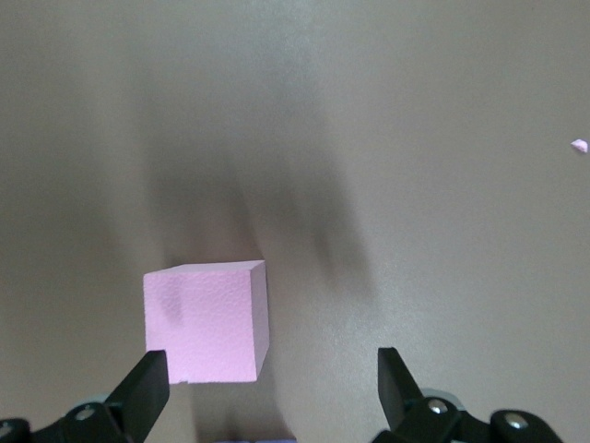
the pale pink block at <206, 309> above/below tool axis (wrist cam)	1 centimeter up
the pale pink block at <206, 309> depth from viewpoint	19 centimeters
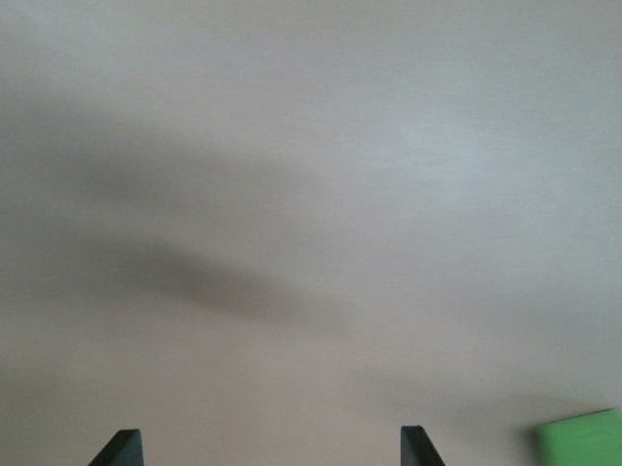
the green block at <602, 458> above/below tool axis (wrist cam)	8 centimeters down
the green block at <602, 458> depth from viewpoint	29 centimeters
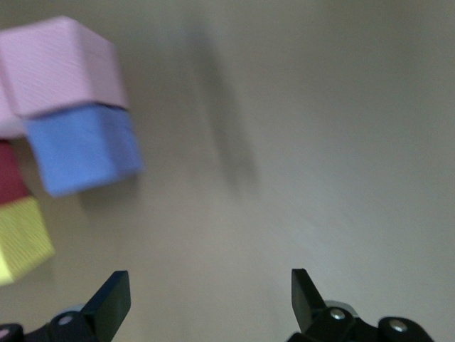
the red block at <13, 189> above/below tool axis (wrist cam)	3 centimeters up
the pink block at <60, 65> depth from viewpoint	20 centimeters
